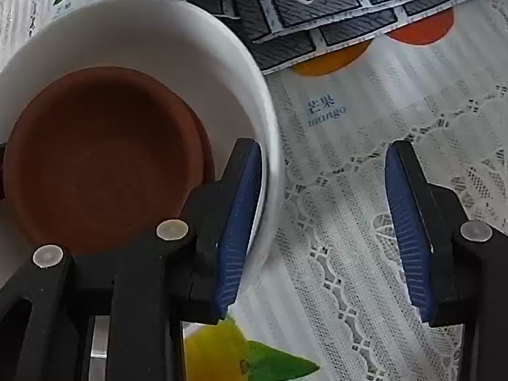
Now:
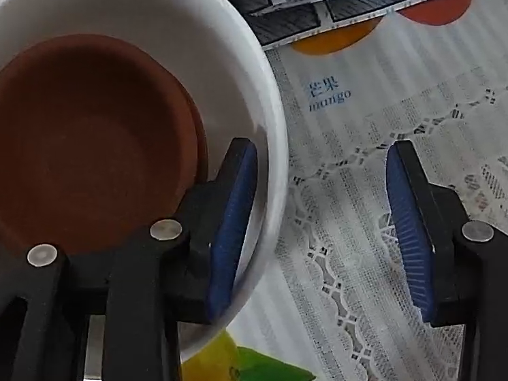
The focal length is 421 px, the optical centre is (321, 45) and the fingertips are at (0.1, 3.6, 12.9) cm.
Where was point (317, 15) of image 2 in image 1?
[313, 40]
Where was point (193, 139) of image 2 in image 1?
[199, 155]
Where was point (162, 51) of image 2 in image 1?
[173, 78]
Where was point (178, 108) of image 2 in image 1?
[186, 128]
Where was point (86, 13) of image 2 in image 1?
[105, 48]
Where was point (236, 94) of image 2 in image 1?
[241, 112]
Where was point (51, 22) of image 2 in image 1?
[74, 57]
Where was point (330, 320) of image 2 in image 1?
[332, 314]
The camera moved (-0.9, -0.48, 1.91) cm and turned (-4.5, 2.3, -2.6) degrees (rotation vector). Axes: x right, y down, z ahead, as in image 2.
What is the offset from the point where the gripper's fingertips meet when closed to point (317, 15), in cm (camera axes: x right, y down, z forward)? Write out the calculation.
In image 1: (313, 40)
Lens distortion: small
Corrected for the turn = (313, 40) rotated by (4.5, -2.3, 2.6) degrees = (297, 6)
Shift in x = 297 - 317 = -20 px
Pixels from centre = 297 - 321 = -24 px
Depth = (focal length × move right - pixels from centre × move ahead) / shift = (421 × (-0.9) - (-24) × 1.91) / (-20) = (-378.9 - (-45.84)) / (-20) = -333.06 / (-20) = 16.7 cm
Right of the camera = (x - centre x) × depth / focal length = (317 - 321) × 16.7 / 421 = -0.2 cm
Down from the camera = (y - centre y) × depth / focal length = (15 - 45) × 16.7 / 421 = -1.2 cm
From the fingertips = (right, down, depth) - fingertips = (-0.2, -1.2, 16.7) - (0.1, 3.6, 12.9) = (-0.3, -4.8, 3.8) cm
Between the fingers? no
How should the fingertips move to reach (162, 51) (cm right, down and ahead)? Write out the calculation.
In image 1: (173, 78)
Lens distortion: too large to triangulate
Depth ≈ 12.5 cm
Right of the camera ≈ -5.0 cm
Down from the camera ≈ 0.2 cm
From the fingertips = (right, down, depth) - fingertips = (-5.0, 0.2, 12.5) - (0.1, 3.6, 12.9) = (-5.1, -3.4, -0.4) cm
Between the fingers? no
